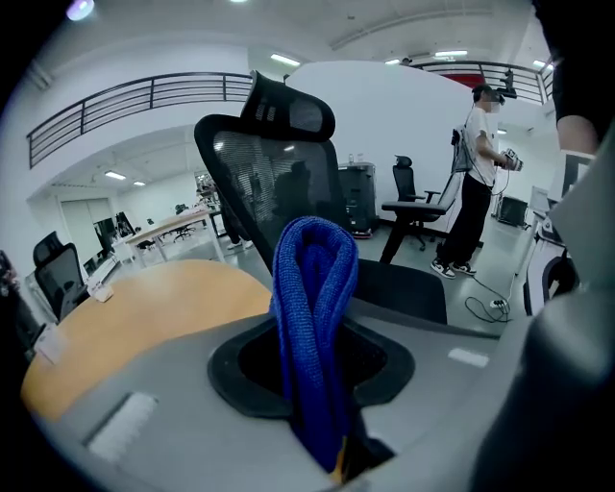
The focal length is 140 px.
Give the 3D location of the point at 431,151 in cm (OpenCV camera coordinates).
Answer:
(170.8, -126.5, 146.6)

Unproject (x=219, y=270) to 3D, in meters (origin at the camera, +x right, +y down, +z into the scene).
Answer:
(-0.243, 0.078, 0.351)

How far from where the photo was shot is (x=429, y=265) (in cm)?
130.7

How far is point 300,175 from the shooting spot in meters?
0.40

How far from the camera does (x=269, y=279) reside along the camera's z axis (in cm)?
148.9

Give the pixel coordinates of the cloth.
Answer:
(313, 317)

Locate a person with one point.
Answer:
(478,183)

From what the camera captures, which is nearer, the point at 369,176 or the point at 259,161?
the point at 259,161

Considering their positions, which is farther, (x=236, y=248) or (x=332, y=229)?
(x=236, y=248)

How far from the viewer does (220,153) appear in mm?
233

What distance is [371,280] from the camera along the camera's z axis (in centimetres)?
54.3

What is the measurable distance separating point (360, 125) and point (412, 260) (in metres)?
2.29

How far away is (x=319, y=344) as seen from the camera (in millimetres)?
71

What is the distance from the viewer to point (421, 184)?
1.76m

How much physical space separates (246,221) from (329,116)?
0.45m

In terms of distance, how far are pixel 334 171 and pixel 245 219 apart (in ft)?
1.36

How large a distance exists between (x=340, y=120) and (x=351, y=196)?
165.1cm

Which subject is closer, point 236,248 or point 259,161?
point 259,161

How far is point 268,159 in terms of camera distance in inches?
12.81
